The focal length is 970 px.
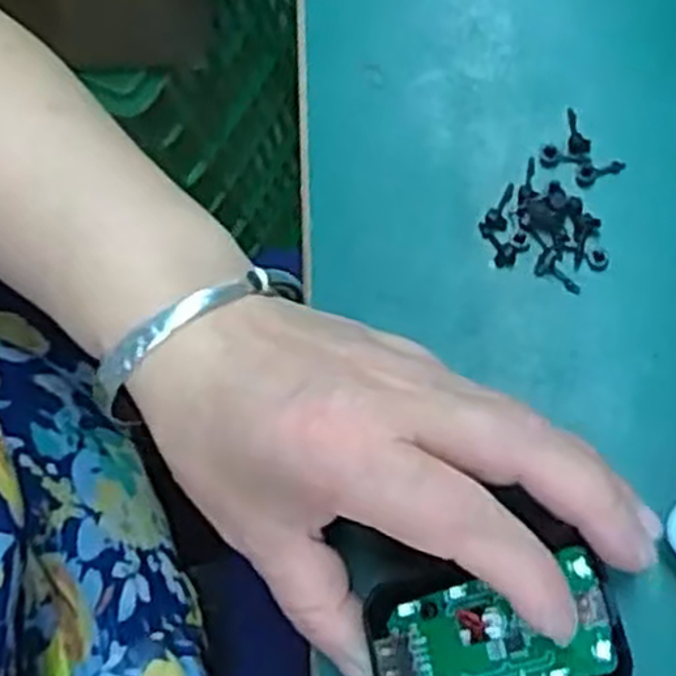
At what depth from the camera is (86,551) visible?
329mm

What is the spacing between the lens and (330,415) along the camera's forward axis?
0.792 ft

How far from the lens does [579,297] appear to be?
1.021 ft

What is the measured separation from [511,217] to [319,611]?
14.1 cm

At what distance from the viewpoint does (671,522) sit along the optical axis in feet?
0.854

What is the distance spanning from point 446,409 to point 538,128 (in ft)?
0.432

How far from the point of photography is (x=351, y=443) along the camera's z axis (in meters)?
0.238

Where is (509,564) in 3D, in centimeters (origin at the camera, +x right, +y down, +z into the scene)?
(4.2, 5.4, 23.0)

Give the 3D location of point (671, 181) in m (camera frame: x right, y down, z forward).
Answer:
(0.114, -0.054, 0.317)

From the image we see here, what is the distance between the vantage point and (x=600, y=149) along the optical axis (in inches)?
12.72

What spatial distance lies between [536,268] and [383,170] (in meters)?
0.063

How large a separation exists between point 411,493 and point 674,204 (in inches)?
5.94

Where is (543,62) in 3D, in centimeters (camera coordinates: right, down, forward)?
(7.5, -10.0, 34.1)

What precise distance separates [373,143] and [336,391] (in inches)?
4.81

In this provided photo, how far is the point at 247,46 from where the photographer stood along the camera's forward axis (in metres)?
0.852

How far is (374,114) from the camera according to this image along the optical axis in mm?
341

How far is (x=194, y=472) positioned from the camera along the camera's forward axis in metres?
0.265

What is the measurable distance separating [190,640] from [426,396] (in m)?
0.145
